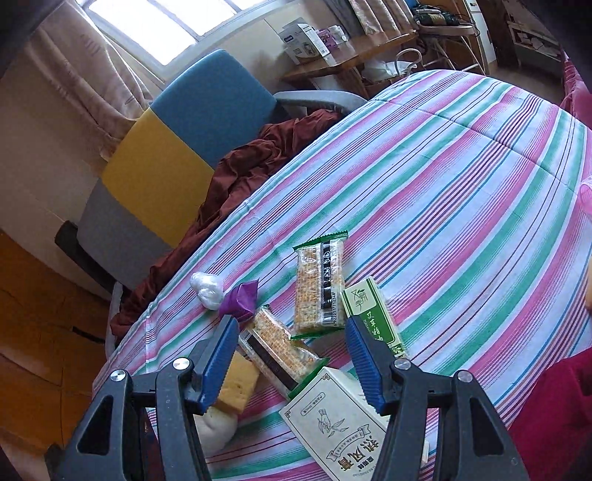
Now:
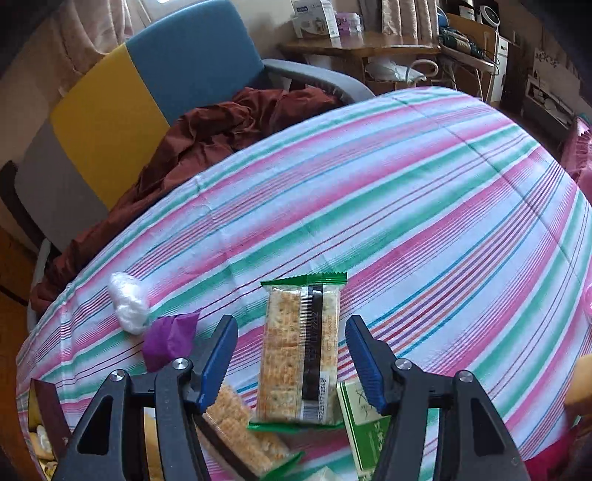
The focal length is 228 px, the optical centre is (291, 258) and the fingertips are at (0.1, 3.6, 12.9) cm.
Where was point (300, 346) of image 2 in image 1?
[318, 276]
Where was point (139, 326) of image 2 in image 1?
[217, 303]
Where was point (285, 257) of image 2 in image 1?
[310, 234]
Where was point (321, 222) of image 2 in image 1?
[330, 206]
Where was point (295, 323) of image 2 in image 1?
[314, 264]
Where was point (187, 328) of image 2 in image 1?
[251, 291]
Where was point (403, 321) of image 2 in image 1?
[390, 253]
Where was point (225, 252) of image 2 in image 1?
[272, 241]
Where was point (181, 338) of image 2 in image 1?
[245, 298]
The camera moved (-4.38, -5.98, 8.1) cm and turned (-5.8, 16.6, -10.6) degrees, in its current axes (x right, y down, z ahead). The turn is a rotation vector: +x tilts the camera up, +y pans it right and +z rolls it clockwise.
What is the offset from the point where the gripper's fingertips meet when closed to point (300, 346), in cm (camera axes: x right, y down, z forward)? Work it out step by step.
In image 1: (318, 276)
Lens distortion: small
With the camera's turn undone = (318, 276) rotated by (5.8, -16.6, 10.6) degrees = (250, 251)
Shift in y = 251 - 346 = -95 px
Pixels from centre = 251 - 258 = -7 px
Depth = (focal length * move down - pixels from centre * move ahead) / shift = (228 * (-5.98) - (-7) * 8.1) / (-95) = (-1363.44 - (-56.7)) / (-95) = -1306.74 / (-95) = 13.8 cm
Right of the camera ≈ 0.6 cm
Down from the camera ≈ 5.6 cm
From the fingertips = (right, down, depth) - fingertips = (0.6, 5.6, 13.8) - (0.1, 3.6, 12.9) = (0.5, 2.0, 0.9) cm
If I closed now, would that point be between the fingertips? no
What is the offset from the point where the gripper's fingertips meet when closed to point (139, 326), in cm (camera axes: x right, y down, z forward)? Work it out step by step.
In image 1: (217, 303)
Lens distortion: too large to triangulate
Depth ≈ 17.6 cm
Right of the camera ≈ -14.6 cm
Down from the camera ≈ 6.6 cm
From the fingertips = (right, down, depth) - fingertips = (-14.6, 6.6, 17.6) - (0.1, 3.6, 12.9) = (-14.7, 3.0, 4.7) cm
If I closed now, would that point be between the fingertips? no
